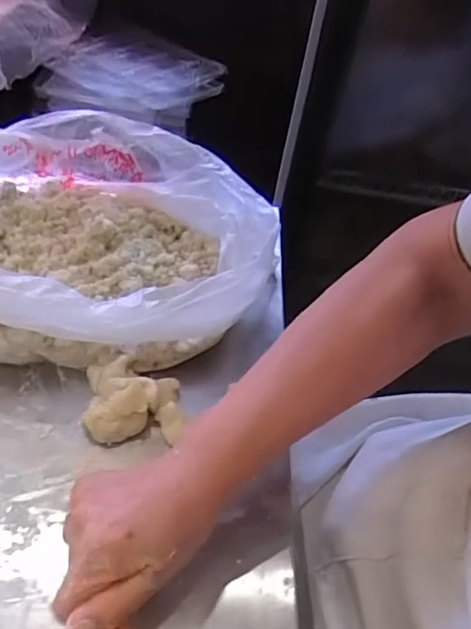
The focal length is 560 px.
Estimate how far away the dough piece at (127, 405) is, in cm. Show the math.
Endpoints: (82, 418), (185, 418)
True size ≈ 8.8 cm
Apparent size = 185 - 82 = 103 px
Depth = focal length * true size / apparent size = 560 * 8.8 / 103 = 47.8 cm
